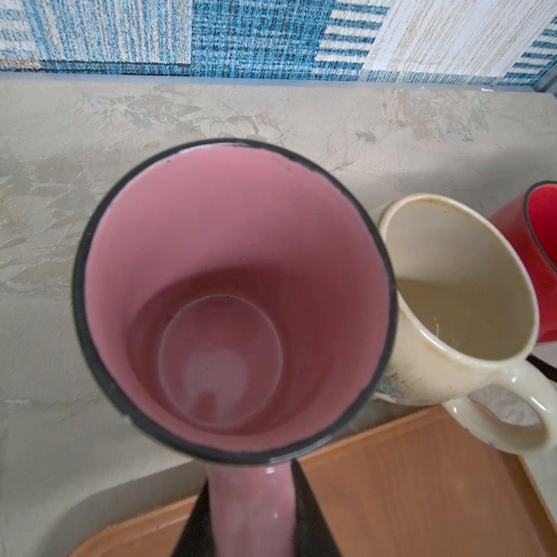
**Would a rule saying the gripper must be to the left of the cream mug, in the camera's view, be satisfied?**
yes

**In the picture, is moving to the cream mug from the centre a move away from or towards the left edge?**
away from

